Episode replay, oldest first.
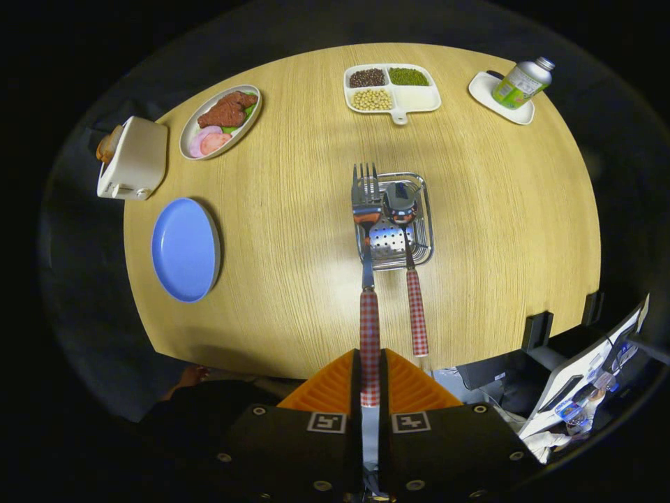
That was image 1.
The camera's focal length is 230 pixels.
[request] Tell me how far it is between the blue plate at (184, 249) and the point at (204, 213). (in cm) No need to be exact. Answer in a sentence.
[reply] The distance from the blue plate at (184, 249) to the point at (204, 213) is 11 centimetres.
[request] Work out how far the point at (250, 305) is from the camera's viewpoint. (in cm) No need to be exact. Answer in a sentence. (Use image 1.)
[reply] The point at (250, 305) sits 36 centimetres from the camera.
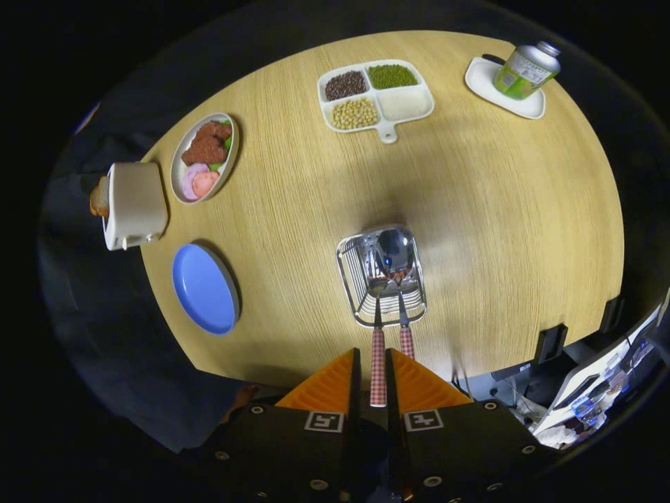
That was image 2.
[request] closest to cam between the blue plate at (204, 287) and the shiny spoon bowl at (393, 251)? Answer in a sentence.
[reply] Of the blue plate at (204, 287) and the shiny spoon bowl at (393, 251), the one in front from the camera's view is the shiny spoon bowl.
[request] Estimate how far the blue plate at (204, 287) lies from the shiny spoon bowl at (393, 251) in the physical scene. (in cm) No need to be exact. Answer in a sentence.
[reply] distance from the shiny spoon bowl at (393, 251) to the blue plate at (204, 287) is roughly 39 centimetres
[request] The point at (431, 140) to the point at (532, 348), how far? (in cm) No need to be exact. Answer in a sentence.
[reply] Measured point to point, the point at (431, 140) and the point at (532, 348) are 43 centimetres apart.
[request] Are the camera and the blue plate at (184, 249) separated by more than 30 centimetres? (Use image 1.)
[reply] yes
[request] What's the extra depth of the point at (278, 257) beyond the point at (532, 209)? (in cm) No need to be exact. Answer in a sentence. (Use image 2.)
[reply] Depth-wise, the point at (278, 257) exceeds the point at (532, 209) by 13 centimetres.
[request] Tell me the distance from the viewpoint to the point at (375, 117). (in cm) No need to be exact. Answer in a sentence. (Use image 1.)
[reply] The point at (375, 117) has a depth from the camera of 30 centimetres.
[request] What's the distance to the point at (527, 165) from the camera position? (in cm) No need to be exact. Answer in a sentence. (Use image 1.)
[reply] In camera coordinates, the point at (527, 165) has a depth of 25 centimetres.
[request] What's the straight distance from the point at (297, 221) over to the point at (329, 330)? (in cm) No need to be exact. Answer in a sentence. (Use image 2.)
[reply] Between the point at (297, 221) and the point at (329, 330), the distance is 20 centimetres.
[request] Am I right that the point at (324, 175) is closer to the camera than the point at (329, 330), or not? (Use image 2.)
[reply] yes
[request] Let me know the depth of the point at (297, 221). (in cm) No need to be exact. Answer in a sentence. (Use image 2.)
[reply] The point at (297, 221) sits 33 centimetres from the camera.
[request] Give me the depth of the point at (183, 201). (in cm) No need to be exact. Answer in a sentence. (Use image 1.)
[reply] The range from the camera to the point at (183, 201) is 35 centimetres.
